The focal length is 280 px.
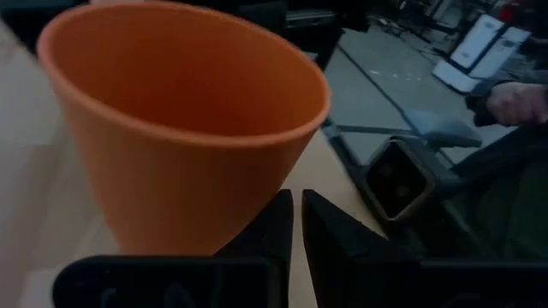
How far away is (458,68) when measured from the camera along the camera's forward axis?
2.877 meters

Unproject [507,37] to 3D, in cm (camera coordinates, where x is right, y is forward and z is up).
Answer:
(214.8, 254.6, 110.8)

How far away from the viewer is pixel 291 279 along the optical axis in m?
0.150

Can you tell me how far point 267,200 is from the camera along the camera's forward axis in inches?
3.63

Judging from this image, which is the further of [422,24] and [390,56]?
[422,24]

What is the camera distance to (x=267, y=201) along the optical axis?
0.305ft

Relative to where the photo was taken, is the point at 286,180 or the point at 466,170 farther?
the point at 466,170

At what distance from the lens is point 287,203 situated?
9.2cm

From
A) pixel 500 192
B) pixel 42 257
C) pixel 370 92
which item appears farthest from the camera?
pixel 370 92

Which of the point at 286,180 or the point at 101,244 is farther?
the point at 286,180

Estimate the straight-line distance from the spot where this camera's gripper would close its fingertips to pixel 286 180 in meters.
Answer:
0.093

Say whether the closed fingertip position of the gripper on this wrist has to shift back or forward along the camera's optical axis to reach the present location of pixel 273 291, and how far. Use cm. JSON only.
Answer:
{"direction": "back", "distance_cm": 7.0}

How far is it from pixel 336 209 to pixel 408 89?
108.70 inches

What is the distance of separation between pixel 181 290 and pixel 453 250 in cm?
17.7

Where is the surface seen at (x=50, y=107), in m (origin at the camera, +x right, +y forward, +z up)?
(-0.153, 0.186, 0.033)

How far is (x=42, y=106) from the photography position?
0.184 m

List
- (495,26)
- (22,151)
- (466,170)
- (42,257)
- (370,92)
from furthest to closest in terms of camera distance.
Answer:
(495,26), (370,92), (466,170), (22,151), (42,257)

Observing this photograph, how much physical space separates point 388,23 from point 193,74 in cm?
423.3

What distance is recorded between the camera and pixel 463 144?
2.265ft

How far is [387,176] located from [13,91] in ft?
0.853

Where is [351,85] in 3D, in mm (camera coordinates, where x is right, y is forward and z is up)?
(609, 2233, 569)

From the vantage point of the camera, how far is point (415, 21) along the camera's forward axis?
3.618 metres

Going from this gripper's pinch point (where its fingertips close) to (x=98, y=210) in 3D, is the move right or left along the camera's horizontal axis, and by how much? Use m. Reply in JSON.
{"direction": "left", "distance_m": 0.104}

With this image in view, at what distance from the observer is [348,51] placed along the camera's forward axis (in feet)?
9.022

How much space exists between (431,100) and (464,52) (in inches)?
34.65

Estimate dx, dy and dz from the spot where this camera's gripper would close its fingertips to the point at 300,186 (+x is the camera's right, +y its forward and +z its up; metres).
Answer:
(0.008, 0.094, -0.003)

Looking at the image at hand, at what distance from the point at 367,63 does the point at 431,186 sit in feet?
9.123
